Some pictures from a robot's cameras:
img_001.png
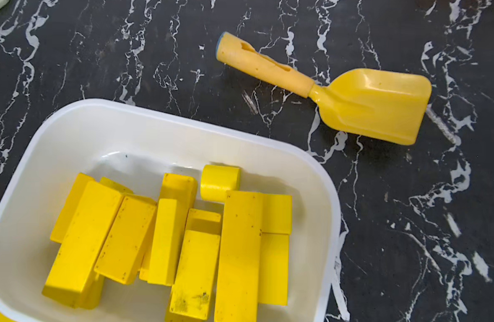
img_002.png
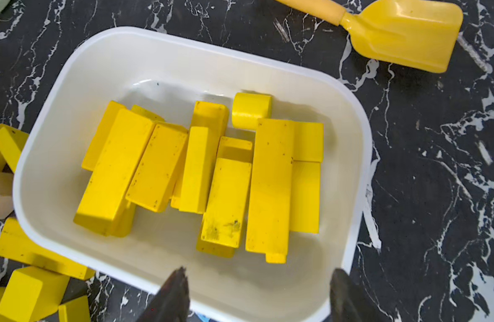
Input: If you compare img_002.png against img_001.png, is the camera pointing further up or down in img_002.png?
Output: Down.
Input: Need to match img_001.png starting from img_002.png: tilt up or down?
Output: Up.
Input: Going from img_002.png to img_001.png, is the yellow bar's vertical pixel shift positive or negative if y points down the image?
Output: Positive.
